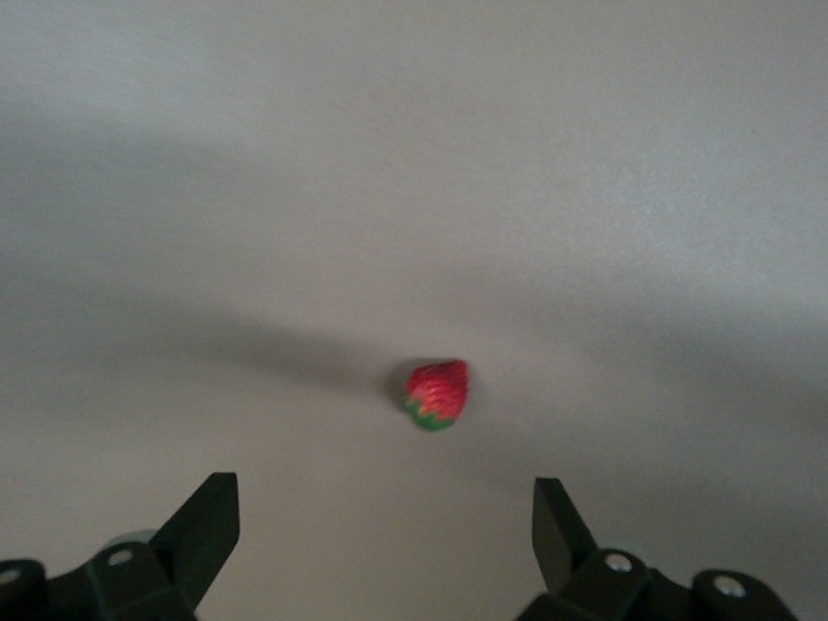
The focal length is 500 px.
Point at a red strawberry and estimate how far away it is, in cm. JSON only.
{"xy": [435, 387], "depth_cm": 24.2}
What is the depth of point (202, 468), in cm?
26.5
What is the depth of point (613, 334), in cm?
25.7
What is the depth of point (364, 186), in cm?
23.6
